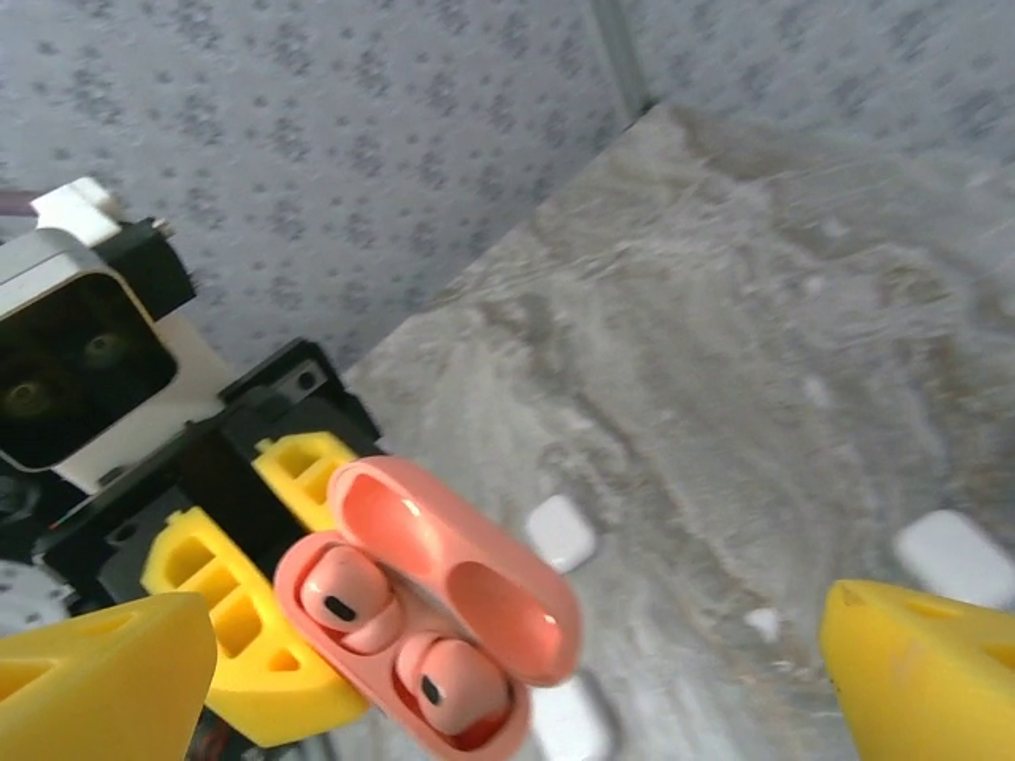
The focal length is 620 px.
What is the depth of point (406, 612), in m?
0.12
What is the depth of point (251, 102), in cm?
61.8
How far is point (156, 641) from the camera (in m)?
0.08
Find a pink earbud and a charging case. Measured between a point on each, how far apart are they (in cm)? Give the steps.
Pink earbud: pixel (346, 595), depth ≈ 11.7 cm
Charging case: pixel (467, 582), depth ≈ 11.9 cm
Difference in the image plane ≈ 2.3 cm
Depth difference = 11.9 - 11.7 = 0.2 cm
Total distance = √(difference in the image plane² + depth difference²) = √(2.3² + 0.2²) = 2.3 cm
